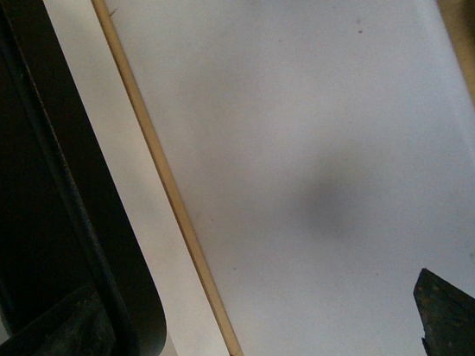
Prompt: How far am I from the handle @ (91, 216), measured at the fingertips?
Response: 5.2 cm, roughly.

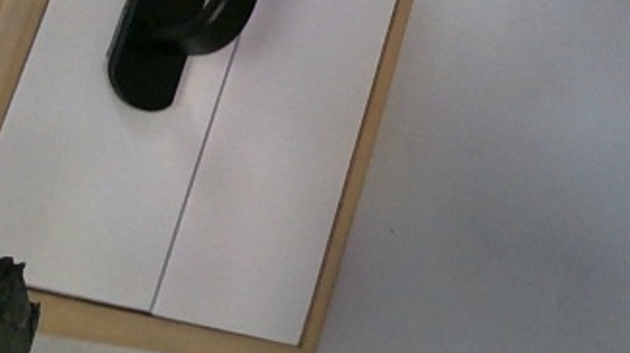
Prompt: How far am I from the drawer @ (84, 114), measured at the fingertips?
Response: 14.8 cm, roughly.

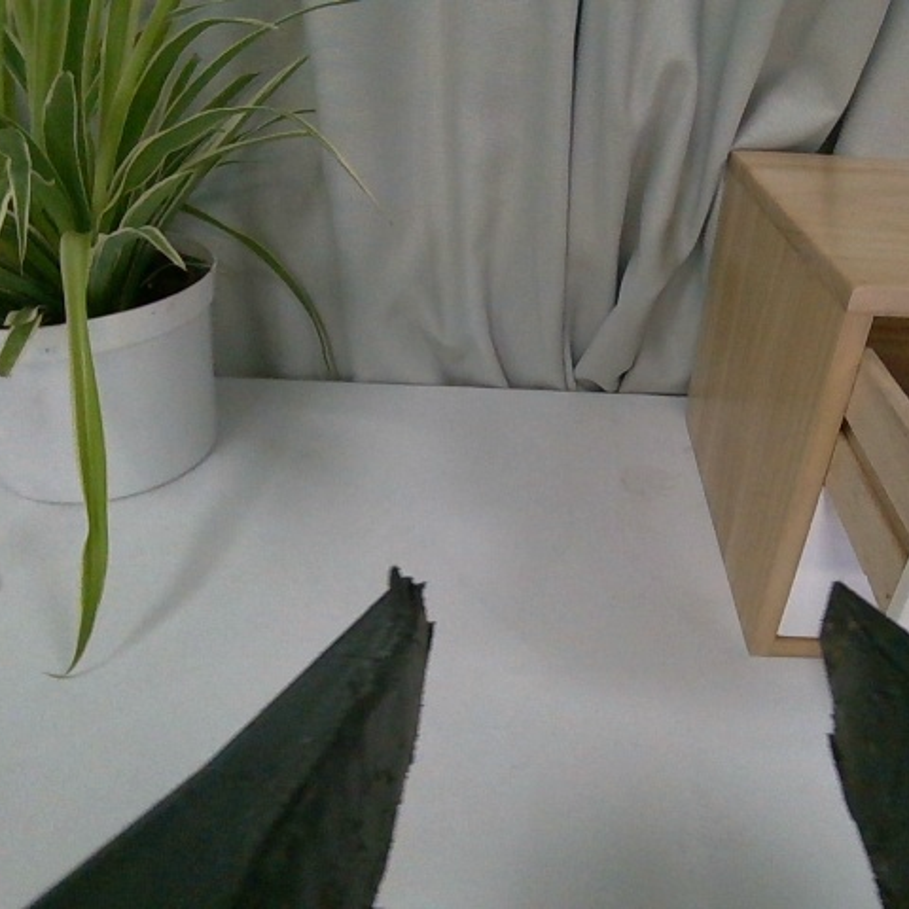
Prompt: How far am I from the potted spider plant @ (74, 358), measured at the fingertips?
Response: 34.3 cm, roughly.

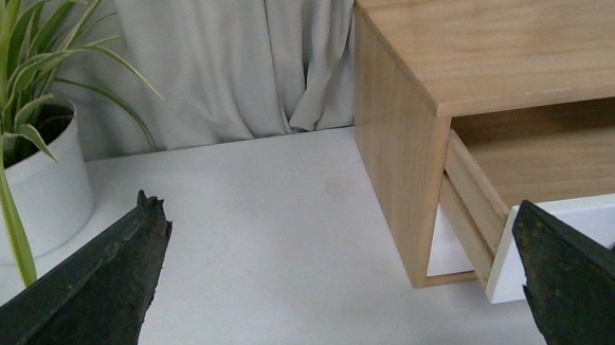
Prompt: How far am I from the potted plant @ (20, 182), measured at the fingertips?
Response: 41.2 cm, roughly.

